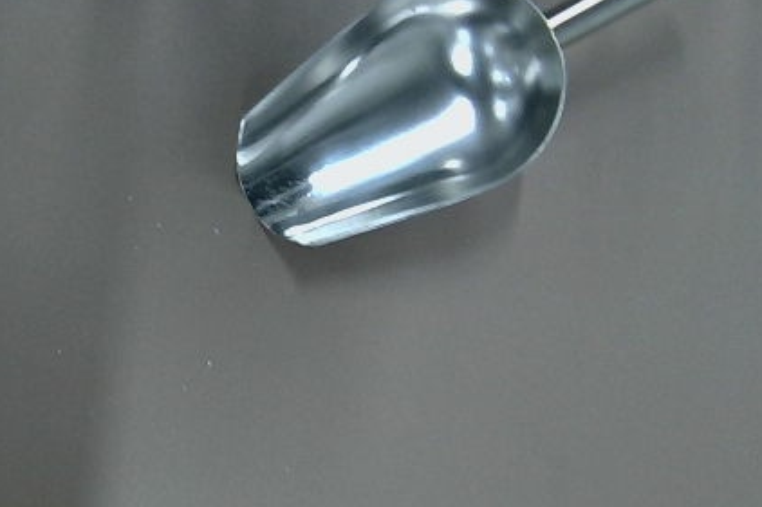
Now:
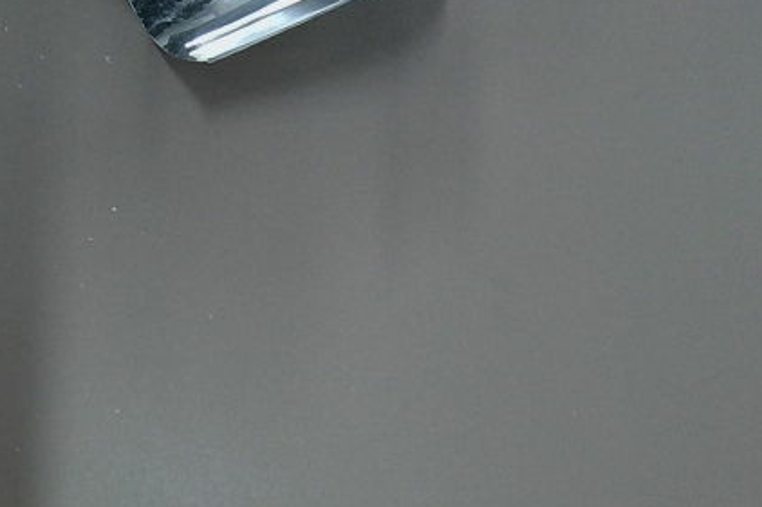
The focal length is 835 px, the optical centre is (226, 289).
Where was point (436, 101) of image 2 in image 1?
[503, 294]
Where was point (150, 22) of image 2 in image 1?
[258, 204]
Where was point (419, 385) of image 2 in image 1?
out of view
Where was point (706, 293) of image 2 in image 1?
[741, 489]
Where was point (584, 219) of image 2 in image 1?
[631, 411]
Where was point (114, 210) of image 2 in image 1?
[208, 365]
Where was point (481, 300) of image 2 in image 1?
[535, 477]
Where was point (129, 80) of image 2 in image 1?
[232, 251]
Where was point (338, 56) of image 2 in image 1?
[419, 247]
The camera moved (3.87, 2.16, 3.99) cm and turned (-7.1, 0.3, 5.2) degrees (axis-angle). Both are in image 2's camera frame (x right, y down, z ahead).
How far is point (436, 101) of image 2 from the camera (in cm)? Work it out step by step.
Same point in image 1: (503, 294)
Lens distortion: small
Corrected for the turn = (503, 294) rotated by (7.1, -0.3, -5.2) degrees = (495, 165)
Shift in y = 165 - 101 = 64 px
Pixels from centre = 165 - 289 = -124 px
Depth = (focal length × move down - pixels from centre × move ahead) / shift = (835 × 2.16 - (-124) × 3.99) / 64 = (1803.6 - (-494.76)) / 64 = 2298.36 / 64 = 35.9 cm
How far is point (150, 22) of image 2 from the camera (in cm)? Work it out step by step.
Same point in image 1: (258, 204)
Lens distortion: small
Corrected for the turn = (258, 204) rotated by (7.1, -0.3, -5.2) degrees = (241, 95)
Shift in x = 241 - 150 = 91 px
Pixels from centre = 241 - 226 = 15 px
Depth = (focal length × move right - pixels from centre × move ahead) / shift = (835 × 3.87 - 15 × 3.99) / 91 = (3231.45 - 59.85) / 91 = 3171.6 / 91 = 34.9 cm
